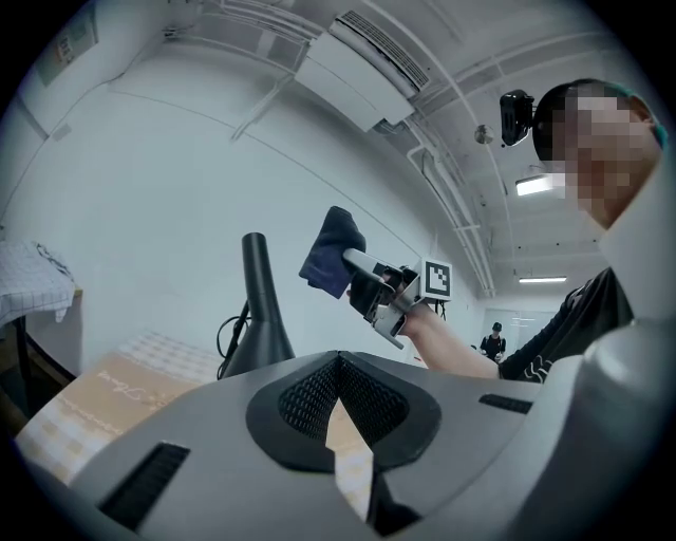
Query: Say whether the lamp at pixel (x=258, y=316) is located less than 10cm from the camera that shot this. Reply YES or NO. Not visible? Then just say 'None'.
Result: NO
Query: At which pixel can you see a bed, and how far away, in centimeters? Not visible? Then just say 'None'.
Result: None
